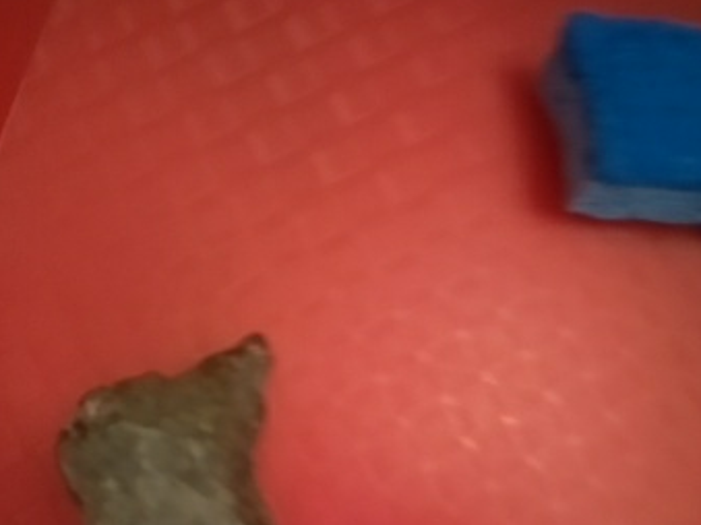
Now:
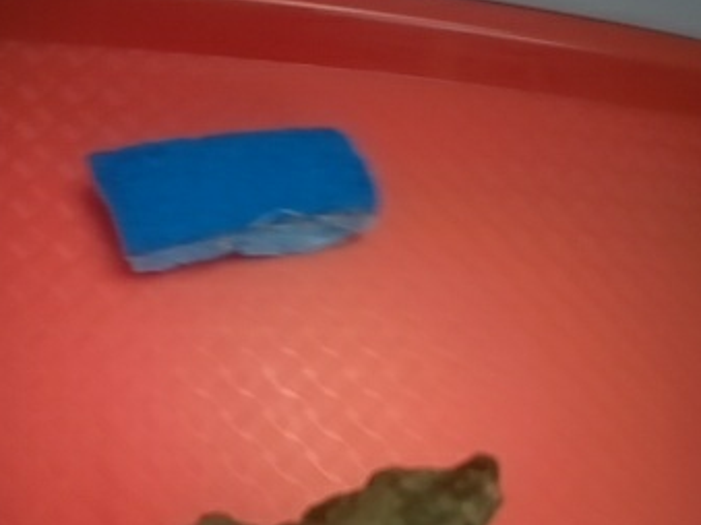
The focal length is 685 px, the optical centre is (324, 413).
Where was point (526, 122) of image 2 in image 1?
out of view
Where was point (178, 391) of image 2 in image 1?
[573, 405]
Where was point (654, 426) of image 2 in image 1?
out of view
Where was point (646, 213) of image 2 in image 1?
out of view
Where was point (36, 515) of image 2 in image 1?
out of view
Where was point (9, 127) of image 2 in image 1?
out of view
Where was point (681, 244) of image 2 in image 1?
out of view
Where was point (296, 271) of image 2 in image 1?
out of view
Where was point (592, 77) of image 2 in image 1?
out of view
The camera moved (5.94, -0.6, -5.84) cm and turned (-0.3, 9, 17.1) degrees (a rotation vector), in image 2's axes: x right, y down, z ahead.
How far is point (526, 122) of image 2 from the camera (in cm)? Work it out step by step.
In image 1: out of view, so can't triangulate
Estimated depth: about 20.8 cm
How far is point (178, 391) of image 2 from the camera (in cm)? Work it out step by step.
In image 1: (573, 405)
Lens distortion: small
Without the rotation = (573, 405) rotated by (0.3, -9, -17.1) degrees = (445, 348)
Disparity in x = 445 - 178 = 267 px
Pixels from centre = 445 - 324 = 121 px
Depth = (focal length * move right - pixels from centre * move ahead) / disparity = (685 * 5.94 - 121 * (-5.84)) / 267 = (4068.9 - (-706.64)) / 267 = 4775.54 / 267 = 17.9 cm
